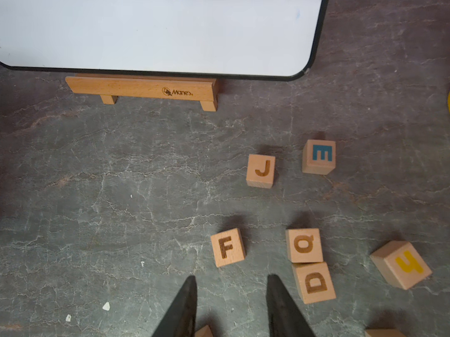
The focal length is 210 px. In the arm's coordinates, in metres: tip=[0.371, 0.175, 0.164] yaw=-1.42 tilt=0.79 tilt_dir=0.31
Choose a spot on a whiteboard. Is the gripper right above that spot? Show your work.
Whiteboard: pixel (246, 31)
Where the gripper would land: (252, 262)
Error right in the image ≈ 0.006 m (as if seen from straight overhead; perspective puts the point's pixel left of the landing spot)
Error up in the image ≈ 0.201 m
Image right, in the arm's axes = (cos(yaw), sin(yaw)) = (cos(-1.42), sin(-1.42)) = (0.150, -0.989)
Image up, in the arm's axes = (-sin(yaw), cos(yaw)) = (0.989, 0.150)
Move = error right × image right + error up × image up = 0.006 × (0.150, -0.989) + 0.201 × (0.989, 0.150) = (0.200, 0.024) m
New position = tip + move = (0.371, 0.175) + (0.200, 0.024) = (0.571, 0.199) m
Length of the move = √(0.200² + 0.024²) = 0.201 m
Lined up (within 0.02 m)? 0.201 ≥ 0.02, so no
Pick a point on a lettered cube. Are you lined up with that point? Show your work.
Lettered cube: pixel (403, 268)
Where the gripper would land: (252, 262)
Error right in the image ≈ 0.138 m
Error up in the image ≈ -0.001 m
Image right, in the arm's axes = (cos(yaw), sin(yaw)) = (cos(-1.42), sin(-1.42)) = (0.150, -0.989)
Image up, in the arm's axes = (-sin(yaw), cos(yaw)) = (0.989, 0.150)
Move = error right × image right + error up × image up = 0.138 × (0.150, -0.989) + (-0.001) × (0.989, 0.150) = (0.020, -0.137) m
New position = tip + move = (0.371, 0.175) + (0.020, -0.137) = (0.391, 0.038) m
Length of the move = √(0.020² + (-0.137)²) = 0.138 m
Lined up (within 0.02 m)? 0.138 ≥ 0.02, so no
